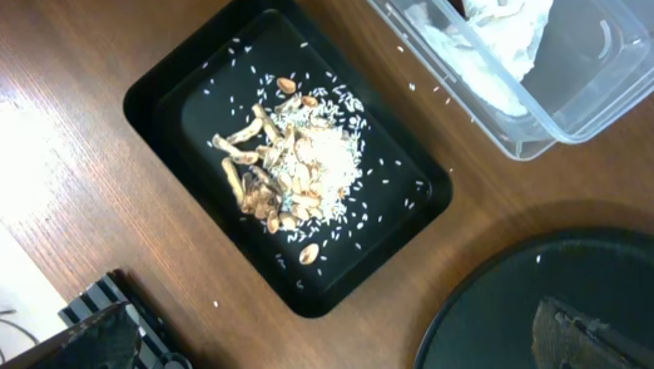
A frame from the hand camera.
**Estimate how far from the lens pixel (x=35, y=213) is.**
About 41.2 cm.

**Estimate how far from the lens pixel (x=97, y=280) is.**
About 41.0 cm.

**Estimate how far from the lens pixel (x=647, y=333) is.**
About 39.7 cm.

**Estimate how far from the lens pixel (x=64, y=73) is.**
About 41.3 cm.

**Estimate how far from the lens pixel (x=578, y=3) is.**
About 40.2 cm.

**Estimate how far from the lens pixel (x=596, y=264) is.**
About 39.8 cm.

